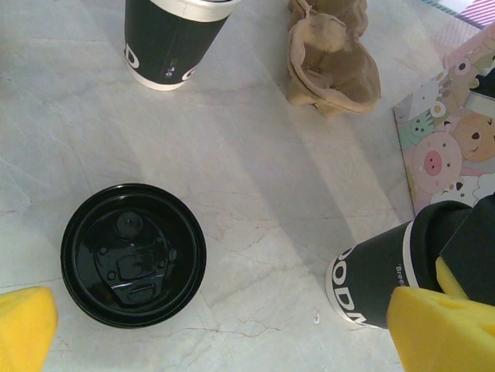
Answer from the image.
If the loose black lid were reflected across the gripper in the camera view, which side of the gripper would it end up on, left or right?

right

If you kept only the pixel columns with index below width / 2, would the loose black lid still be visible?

yes

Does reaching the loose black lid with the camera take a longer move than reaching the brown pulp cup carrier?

no

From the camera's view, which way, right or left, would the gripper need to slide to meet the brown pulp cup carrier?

right

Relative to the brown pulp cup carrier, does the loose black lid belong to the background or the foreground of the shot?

the foreground

